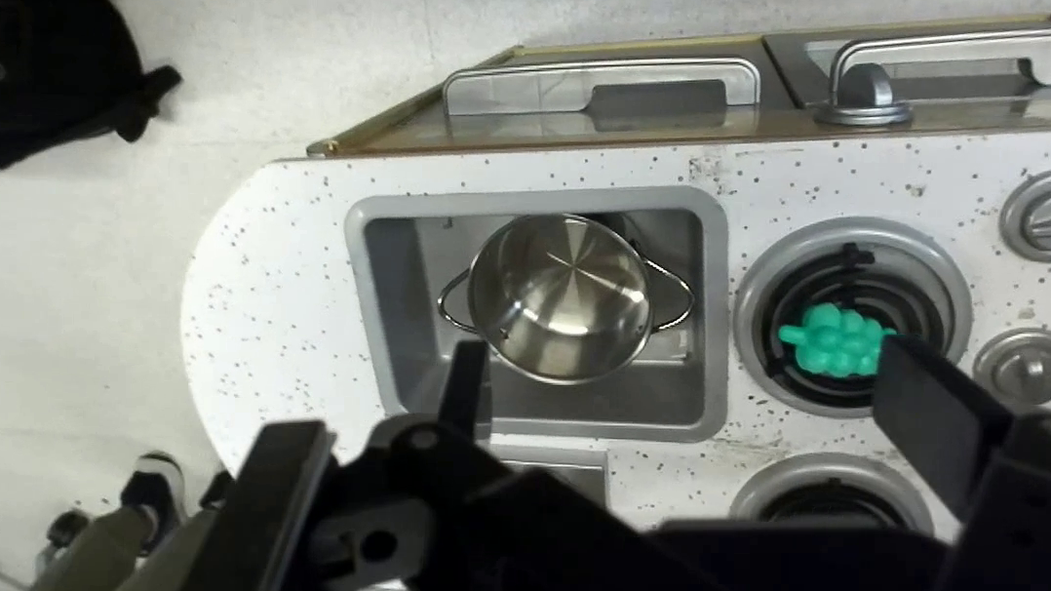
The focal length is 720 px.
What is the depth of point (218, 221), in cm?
52.8
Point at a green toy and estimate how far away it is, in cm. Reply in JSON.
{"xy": [830, 343], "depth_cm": 40.2}
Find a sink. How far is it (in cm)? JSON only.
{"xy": [713, 318], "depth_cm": 46.8}
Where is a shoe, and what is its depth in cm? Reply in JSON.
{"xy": [151, 499], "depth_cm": 158.9}
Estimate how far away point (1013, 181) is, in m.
0.397
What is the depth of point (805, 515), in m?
0.509
